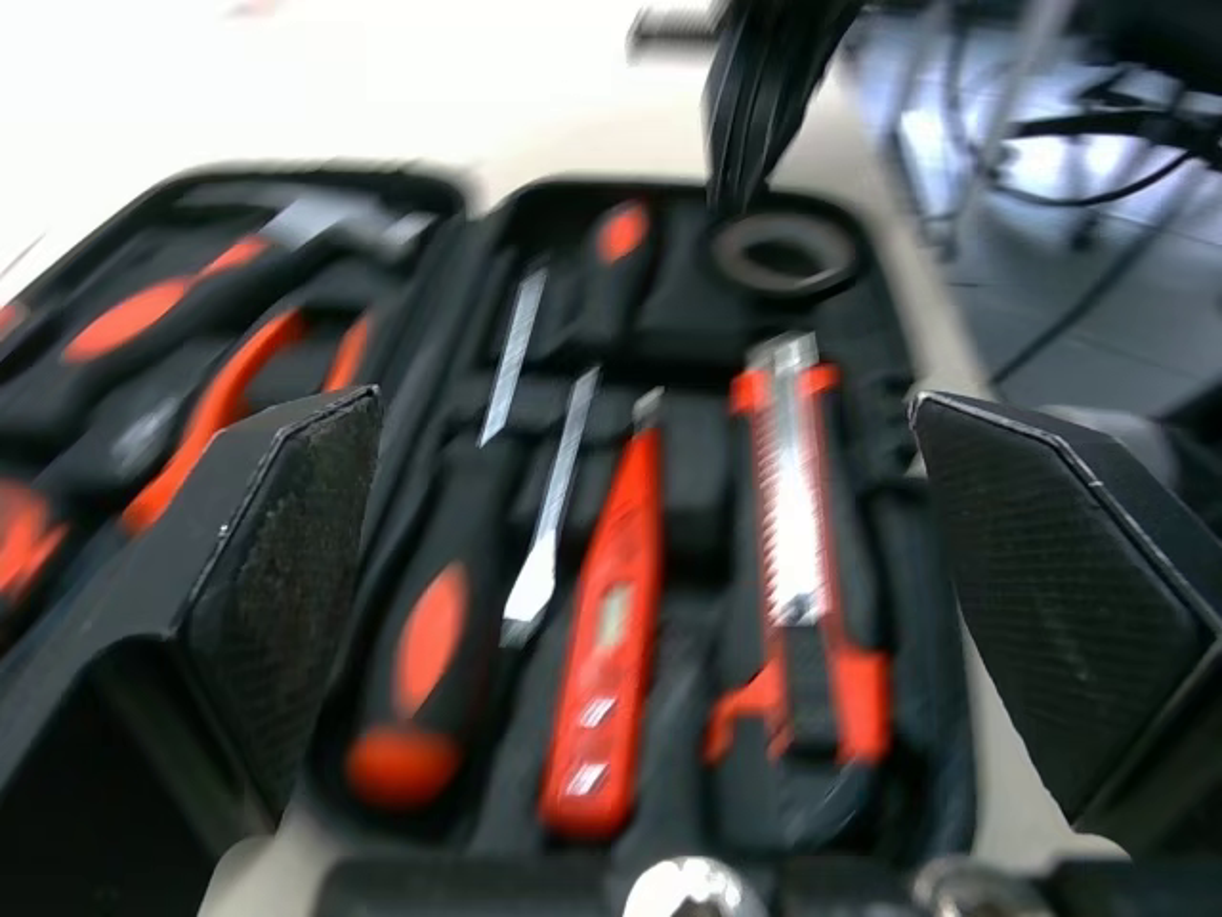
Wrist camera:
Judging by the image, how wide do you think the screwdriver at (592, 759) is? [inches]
0.8 in
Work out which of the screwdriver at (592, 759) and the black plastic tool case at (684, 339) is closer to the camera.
the screwdriver
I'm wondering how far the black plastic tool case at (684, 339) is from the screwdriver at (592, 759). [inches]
5.1 in
